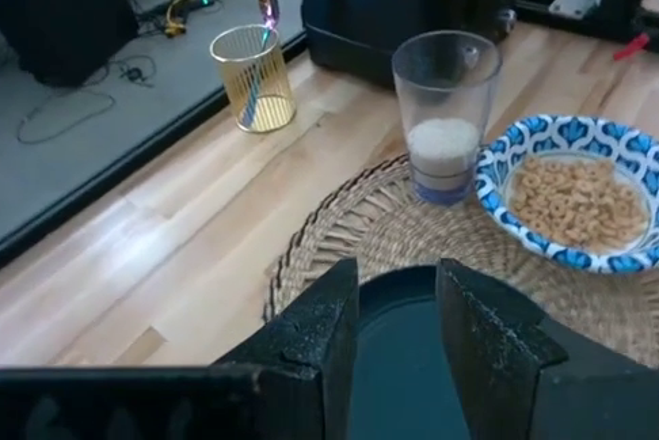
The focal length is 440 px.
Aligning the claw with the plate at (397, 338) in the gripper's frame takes 2 cm to the right and 16 cm down.
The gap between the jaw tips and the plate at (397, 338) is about 24 cm.
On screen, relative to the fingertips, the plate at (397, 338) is lower.
